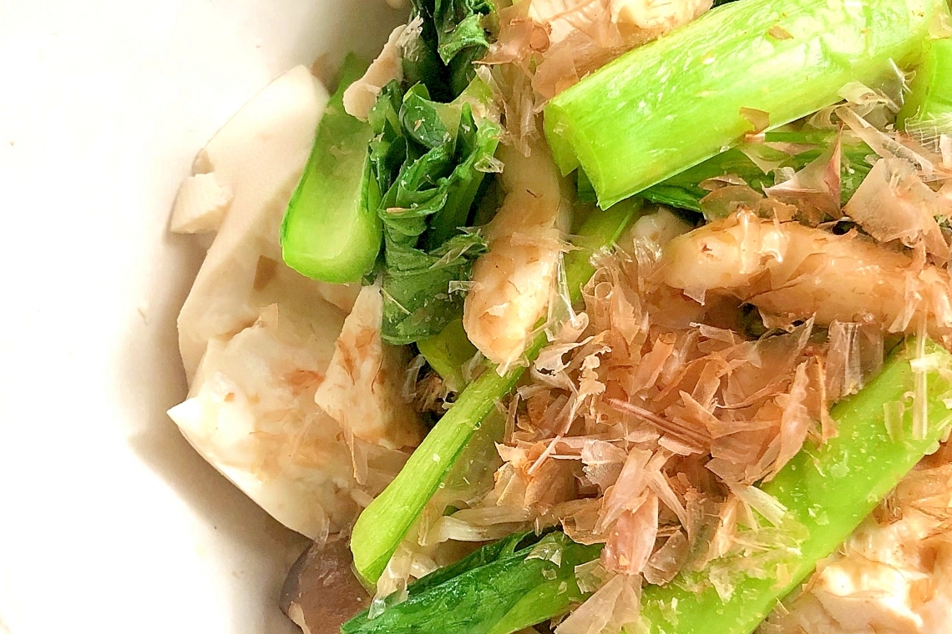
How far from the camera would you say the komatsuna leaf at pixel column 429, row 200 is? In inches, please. 5.5 inches
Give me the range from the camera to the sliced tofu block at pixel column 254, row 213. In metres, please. 0.150 metres
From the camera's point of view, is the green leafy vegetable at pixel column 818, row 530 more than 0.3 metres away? no
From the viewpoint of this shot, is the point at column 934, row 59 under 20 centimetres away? yes
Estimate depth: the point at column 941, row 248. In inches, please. 5.3 inches
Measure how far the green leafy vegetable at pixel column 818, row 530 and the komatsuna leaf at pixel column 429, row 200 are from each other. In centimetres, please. 5.2 centimetres
